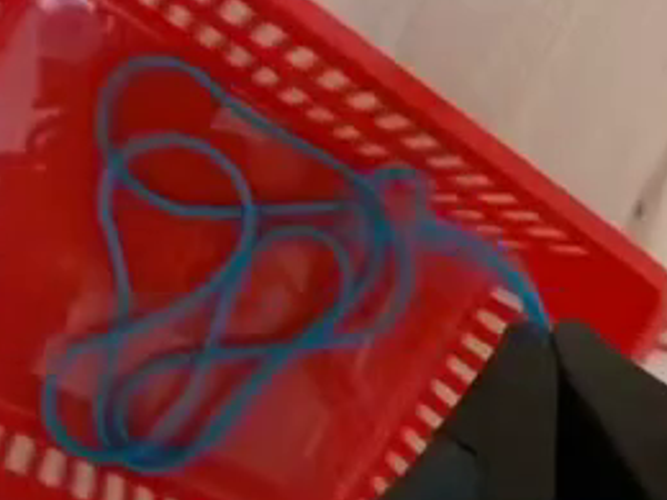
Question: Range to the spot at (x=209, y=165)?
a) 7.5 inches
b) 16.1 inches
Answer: a

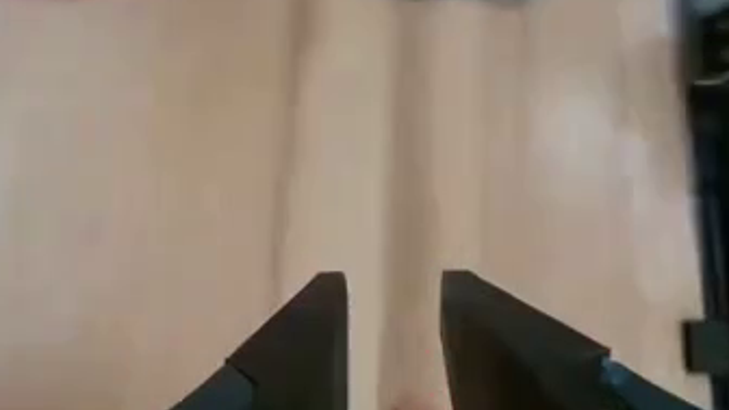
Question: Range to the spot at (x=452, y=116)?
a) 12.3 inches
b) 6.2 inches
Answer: a

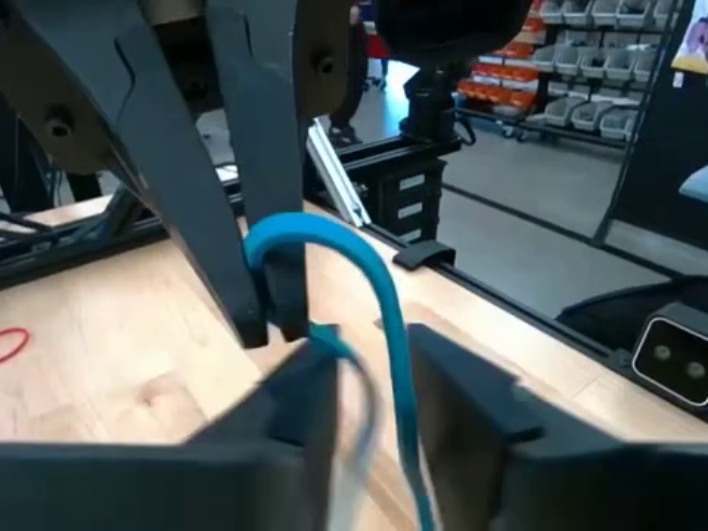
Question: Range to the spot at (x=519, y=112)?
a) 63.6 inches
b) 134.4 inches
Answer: b

